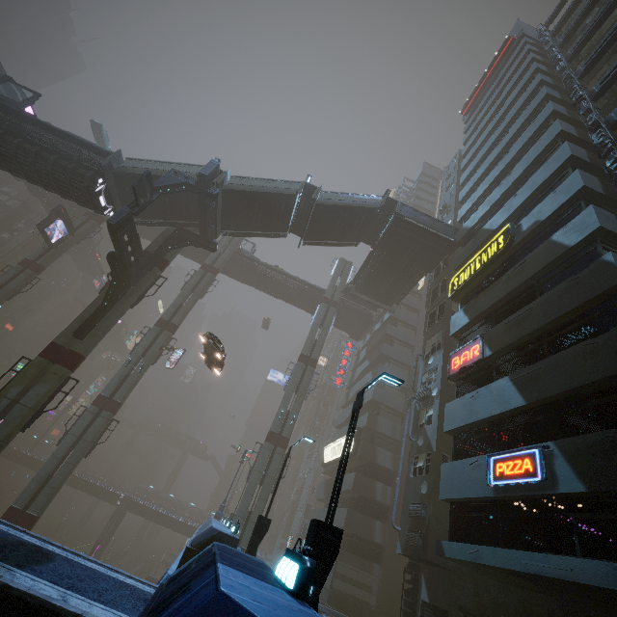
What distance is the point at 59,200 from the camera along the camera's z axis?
148 feet

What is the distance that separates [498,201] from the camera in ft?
68.0

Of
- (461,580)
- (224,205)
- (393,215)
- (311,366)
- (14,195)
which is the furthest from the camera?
(14,195)

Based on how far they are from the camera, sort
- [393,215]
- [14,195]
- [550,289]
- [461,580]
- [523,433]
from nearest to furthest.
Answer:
[523,433]
[550,289]
[461,580]
[393,215]
[14,195]

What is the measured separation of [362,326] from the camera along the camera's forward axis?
43.2 metres

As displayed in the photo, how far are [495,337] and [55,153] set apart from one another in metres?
29.2

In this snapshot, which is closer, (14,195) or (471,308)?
(471,308)

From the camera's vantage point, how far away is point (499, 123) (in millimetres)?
27203

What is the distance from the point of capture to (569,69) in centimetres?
2073

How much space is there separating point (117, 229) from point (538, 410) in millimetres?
22125

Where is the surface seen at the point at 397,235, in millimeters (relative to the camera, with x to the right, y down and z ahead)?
(7972, -6507, 27578)

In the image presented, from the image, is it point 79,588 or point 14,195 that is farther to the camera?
point 14,195

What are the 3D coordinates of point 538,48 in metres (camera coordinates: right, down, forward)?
(21.87, -24.71, 29.34)

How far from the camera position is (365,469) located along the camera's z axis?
30.3 metres

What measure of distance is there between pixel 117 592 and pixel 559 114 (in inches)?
1183

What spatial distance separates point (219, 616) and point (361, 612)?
30.1 meters

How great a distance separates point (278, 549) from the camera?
178 feet

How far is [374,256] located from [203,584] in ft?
97.1

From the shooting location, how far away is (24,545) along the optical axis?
8.93m

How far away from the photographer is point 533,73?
24.2 m

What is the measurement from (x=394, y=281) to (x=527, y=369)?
67.5ft

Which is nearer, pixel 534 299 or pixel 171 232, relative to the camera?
pixel 534 299

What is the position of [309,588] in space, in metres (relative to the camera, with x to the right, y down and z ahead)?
(0.02, 3.50, 3.85)
